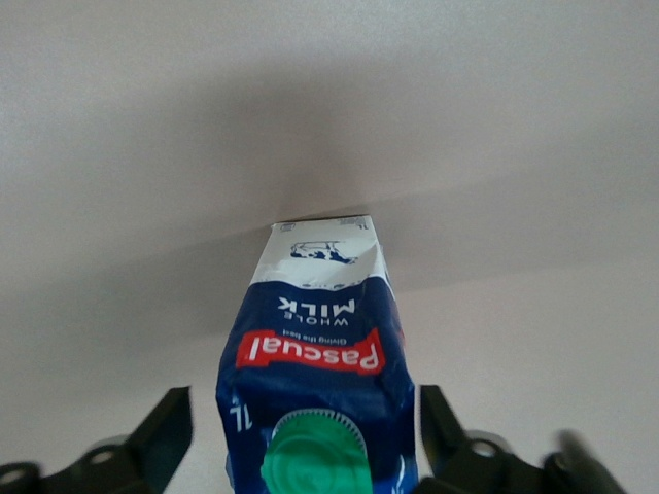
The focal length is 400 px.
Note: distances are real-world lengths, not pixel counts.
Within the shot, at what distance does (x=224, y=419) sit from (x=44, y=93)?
0.250 meters

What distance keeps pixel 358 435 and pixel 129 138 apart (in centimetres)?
24.6

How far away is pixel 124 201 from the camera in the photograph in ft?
0.965

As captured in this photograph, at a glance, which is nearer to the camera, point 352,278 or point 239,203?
point 352,278

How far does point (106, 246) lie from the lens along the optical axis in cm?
31.2

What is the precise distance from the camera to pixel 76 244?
1.020 ft

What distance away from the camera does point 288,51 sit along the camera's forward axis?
24.7cm

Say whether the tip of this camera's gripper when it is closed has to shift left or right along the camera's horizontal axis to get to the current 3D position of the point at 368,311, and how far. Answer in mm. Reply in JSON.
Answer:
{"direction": "right", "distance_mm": 27}

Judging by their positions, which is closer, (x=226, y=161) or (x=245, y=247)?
(x=226, y=161)

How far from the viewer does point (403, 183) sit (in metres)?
0.285

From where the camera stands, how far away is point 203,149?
0.276m

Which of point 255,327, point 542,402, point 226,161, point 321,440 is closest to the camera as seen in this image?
point 321,440

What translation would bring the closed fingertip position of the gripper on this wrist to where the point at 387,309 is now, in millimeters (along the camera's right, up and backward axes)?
(37, 31, -24)

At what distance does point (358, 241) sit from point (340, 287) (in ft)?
0.188

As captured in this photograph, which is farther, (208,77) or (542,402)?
(542,402)

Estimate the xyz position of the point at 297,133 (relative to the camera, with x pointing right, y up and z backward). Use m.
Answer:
(-0.024, 0.078, -0.270)

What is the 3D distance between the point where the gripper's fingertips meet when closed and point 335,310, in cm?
4.1

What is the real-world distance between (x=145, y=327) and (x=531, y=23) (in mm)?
367

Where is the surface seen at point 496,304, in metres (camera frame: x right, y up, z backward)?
(0.137, -0.046, -0.330)

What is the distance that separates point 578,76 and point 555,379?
10.38 inches

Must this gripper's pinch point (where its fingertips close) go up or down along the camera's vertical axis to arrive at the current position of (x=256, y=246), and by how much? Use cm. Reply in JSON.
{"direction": "up", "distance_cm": 6.1}

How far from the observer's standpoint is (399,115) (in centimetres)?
26.4

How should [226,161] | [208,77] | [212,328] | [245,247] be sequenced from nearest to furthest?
[208,77] → [226,161] → [245,247] → [212,328]

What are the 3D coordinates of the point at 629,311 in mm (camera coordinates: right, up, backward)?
(250, -53, -332)

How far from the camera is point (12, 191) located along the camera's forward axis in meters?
0.292

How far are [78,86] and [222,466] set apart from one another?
39.0 cm

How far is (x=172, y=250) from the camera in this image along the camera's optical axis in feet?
1.024
